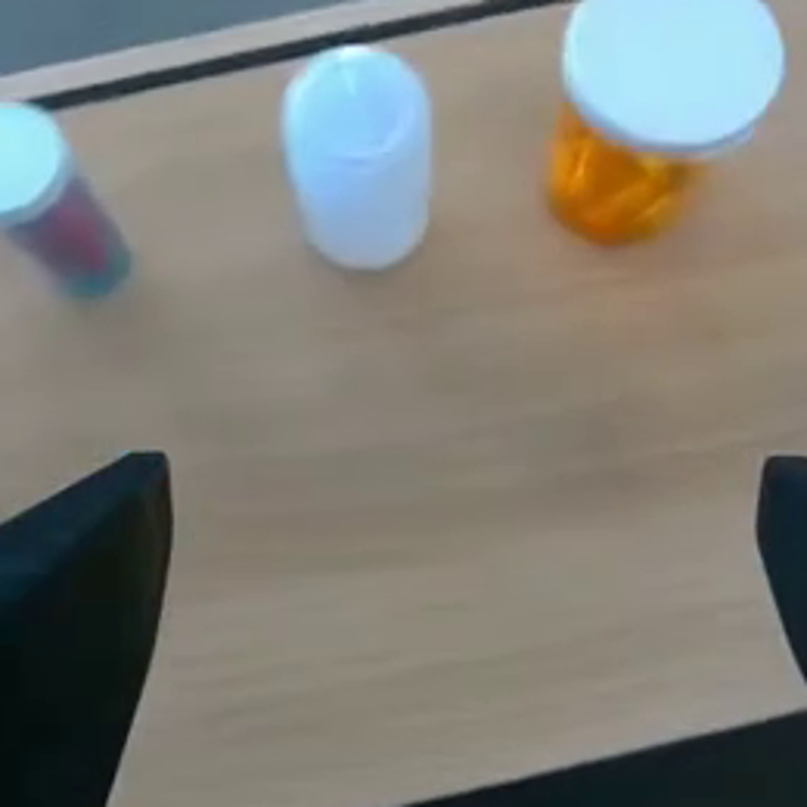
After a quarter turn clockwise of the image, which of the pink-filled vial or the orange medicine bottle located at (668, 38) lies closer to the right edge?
The orange medicine bottle.
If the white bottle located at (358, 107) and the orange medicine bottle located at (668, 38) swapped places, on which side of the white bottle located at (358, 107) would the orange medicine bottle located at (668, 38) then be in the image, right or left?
Left.
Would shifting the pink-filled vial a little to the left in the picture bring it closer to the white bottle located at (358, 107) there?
No.
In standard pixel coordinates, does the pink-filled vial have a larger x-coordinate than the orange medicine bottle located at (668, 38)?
No.
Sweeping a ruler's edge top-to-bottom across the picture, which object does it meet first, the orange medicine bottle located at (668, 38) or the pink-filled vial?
The orange medicine bottle.
